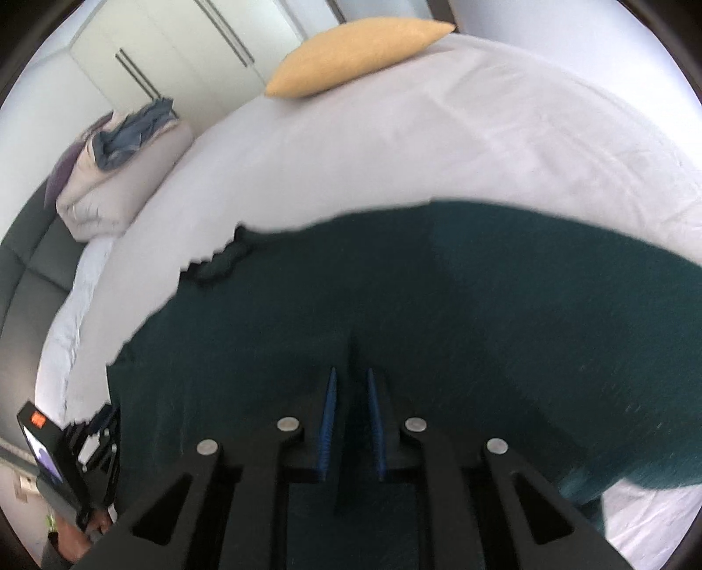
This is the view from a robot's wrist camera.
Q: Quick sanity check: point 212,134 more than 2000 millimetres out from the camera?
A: No.
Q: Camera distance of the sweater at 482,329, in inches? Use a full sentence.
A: The z-distance from the camera to the sweater at 482,329 is 4 inches.
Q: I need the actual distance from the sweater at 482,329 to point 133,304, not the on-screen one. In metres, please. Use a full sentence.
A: The 3D distance between the sweater at 482,329 and point 133,304 comes to 0.50 metres.
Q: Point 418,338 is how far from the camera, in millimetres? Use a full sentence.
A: From the lens, point 418,338 is about 124 millimetres away.
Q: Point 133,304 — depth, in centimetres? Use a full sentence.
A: Point 133,304 sits 36 centimetres from the camera.
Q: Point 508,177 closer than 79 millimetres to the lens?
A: No.
